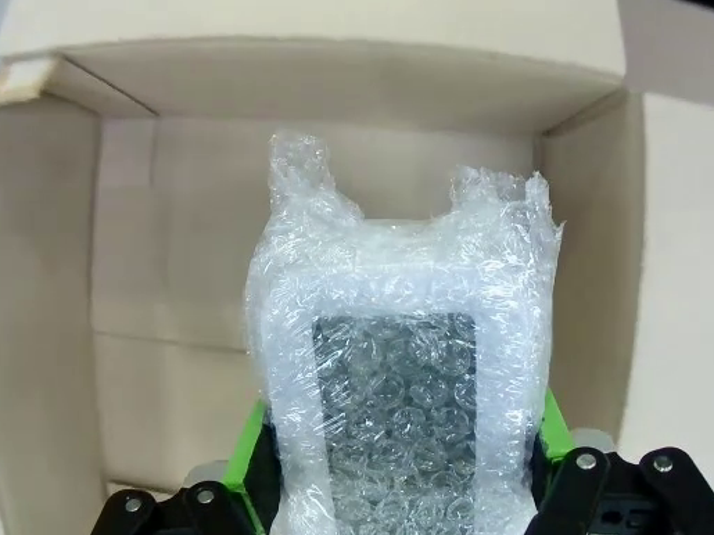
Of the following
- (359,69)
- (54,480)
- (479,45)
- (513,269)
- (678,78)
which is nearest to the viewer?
(513,269)

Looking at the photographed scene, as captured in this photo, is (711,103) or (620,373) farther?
(711,103)

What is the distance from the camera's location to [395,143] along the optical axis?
24.9 centimetres

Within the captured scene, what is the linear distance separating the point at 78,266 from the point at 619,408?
26.5cm

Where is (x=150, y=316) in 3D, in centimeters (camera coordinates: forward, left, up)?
(26.0, 11.4, -2.7)

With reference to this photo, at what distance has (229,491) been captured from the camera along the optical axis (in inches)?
3.88

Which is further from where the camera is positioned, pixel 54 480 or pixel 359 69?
pixel 54 480

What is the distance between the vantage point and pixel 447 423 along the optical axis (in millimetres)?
117

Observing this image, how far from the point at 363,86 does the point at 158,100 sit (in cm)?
10.4

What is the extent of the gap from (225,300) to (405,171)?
0.115m

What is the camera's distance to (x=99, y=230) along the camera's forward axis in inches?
10.14

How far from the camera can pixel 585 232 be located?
192mm

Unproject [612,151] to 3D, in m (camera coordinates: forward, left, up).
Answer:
(0.168, -0.096, 0.043)

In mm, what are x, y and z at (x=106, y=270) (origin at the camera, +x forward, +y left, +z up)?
(259, 141, -2)

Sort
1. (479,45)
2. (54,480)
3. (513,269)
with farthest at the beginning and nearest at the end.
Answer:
(54,480)
(479,45)
(513,269)

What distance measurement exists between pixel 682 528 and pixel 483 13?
0.152 metres

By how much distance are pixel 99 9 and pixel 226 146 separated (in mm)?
112

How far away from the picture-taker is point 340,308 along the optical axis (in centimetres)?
11.4

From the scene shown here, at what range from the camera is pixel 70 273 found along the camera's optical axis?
0.781 feet

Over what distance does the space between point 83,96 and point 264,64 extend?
0.107m

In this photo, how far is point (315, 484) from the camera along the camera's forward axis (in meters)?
0.120

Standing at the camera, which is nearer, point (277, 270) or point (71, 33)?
point (277, 270)

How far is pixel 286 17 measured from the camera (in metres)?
0.145
